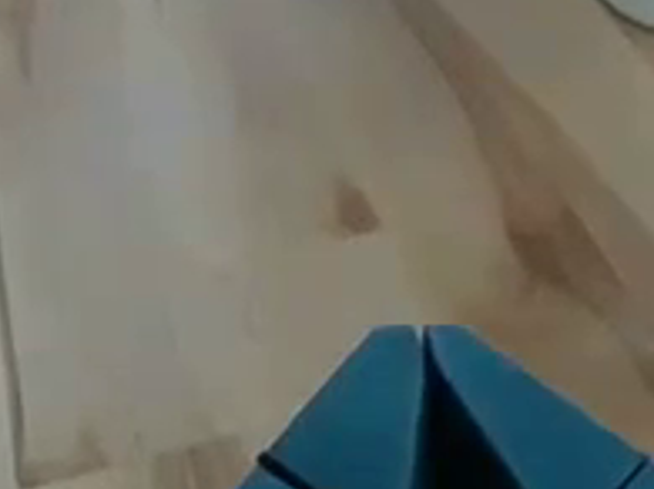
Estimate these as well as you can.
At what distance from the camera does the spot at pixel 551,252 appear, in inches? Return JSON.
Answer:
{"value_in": 9.7}
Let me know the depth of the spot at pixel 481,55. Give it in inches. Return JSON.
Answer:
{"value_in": 11.8}
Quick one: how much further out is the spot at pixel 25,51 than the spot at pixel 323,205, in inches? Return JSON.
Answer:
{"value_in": 1.9}
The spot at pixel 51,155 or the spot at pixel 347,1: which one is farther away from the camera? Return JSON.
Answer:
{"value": "spot at pixel 347,1"}
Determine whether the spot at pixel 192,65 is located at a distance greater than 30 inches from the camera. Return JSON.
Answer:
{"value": false}
